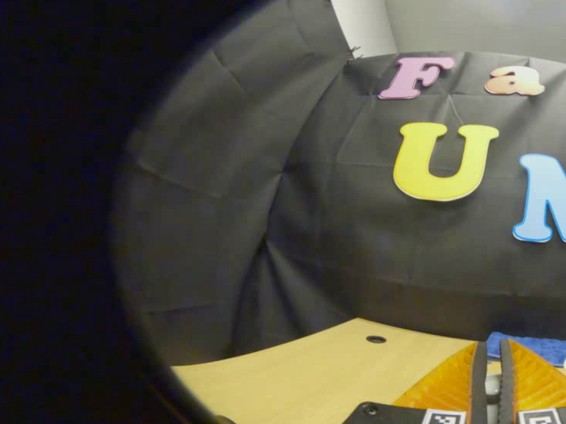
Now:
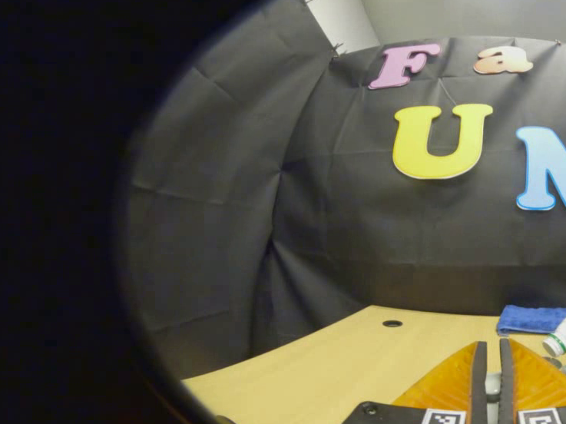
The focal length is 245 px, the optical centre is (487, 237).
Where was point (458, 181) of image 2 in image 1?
[457, 205]
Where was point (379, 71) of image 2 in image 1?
[391, 81]
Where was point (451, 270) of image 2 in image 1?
[440, 293]
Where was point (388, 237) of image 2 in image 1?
[380, 254]
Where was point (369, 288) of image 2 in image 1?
[356, 301]
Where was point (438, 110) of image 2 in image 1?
[443, 128]
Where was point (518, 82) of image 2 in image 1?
[527, 105]
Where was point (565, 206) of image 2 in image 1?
[562, 239]
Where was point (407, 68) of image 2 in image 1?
[419, 81]
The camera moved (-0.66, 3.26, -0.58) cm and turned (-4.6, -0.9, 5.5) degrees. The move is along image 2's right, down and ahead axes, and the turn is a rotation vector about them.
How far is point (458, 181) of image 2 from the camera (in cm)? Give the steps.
Match in image 1: (457, 205)
Lens distortion: too large to triangulate
Depth by eye ~ 75.9 cm
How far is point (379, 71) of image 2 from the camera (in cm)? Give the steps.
Match in image 1: (391, 81)
Lens distortion: too large to triangulate
Depth by eye ~ 80.2 cm
